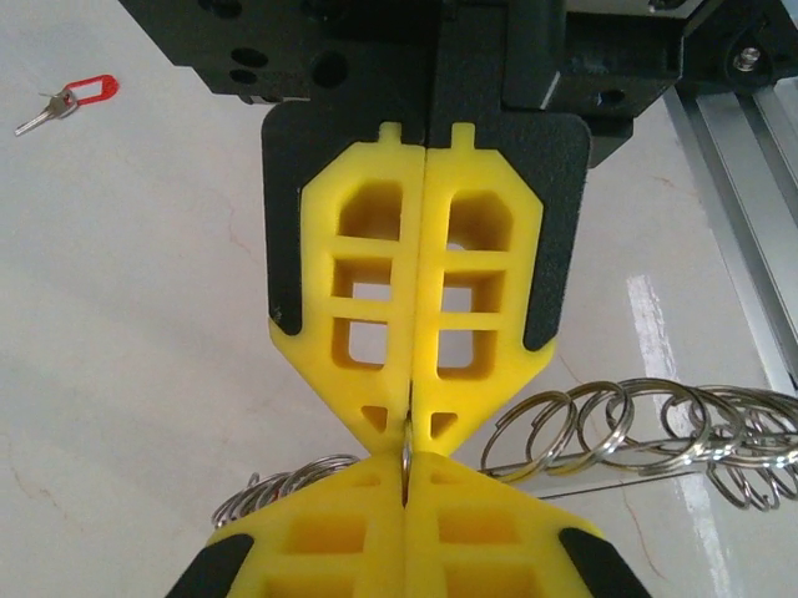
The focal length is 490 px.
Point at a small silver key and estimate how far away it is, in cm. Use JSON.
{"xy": [62, 105], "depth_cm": 37.9}
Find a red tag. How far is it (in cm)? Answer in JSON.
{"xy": [109, 86], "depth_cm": 38.1}
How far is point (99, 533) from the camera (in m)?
0.232
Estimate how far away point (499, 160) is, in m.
0.077
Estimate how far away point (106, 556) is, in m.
0.227
